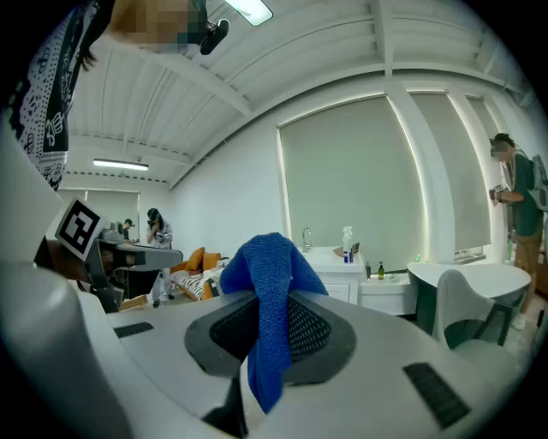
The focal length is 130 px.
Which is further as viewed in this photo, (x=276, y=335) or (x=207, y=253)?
(x=207, y=253)

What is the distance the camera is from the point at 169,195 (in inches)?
141.70

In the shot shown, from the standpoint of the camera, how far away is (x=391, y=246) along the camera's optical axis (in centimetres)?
103.3

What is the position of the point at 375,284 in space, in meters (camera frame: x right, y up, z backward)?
(0.977, -0.576, -0.983)

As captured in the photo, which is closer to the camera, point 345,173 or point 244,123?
point 345,173

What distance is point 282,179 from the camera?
5.236ft

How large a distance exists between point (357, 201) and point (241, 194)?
1514mm

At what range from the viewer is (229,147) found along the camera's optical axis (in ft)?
6.715

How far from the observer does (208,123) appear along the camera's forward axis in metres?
1.732

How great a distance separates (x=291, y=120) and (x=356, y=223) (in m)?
1.617

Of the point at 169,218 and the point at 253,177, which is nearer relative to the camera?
the point at 253,177

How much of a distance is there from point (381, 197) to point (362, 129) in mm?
815

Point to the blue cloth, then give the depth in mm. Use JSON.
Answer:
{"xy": [270, 301], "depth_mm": 77}

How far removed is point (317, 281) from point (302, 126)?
1.989 m

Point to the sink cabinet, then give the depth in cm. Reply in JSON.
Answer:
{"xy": [330, 274], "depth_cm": 78.6}

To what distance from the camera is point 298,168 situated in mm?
1548

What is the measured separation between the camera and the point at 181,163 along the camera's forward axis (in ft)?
8.016

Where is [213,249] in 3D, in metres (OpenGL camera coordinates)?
(-1.128, -0.469, -2.282)

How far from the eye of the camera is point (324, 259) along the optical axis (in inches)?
37.70
